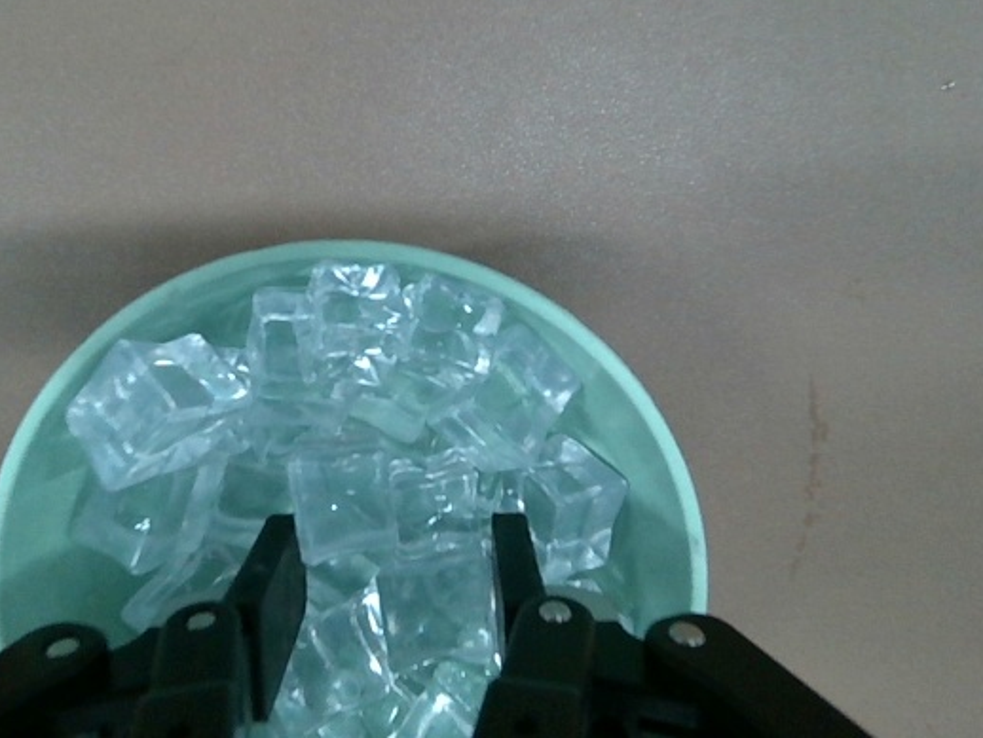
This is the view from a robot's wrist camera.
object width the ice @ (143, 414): 3.3 centimetres.
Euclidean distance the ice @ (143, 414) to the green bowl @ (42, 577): 3.9 centimetres.
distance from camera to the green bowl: 14.4 centimetres.
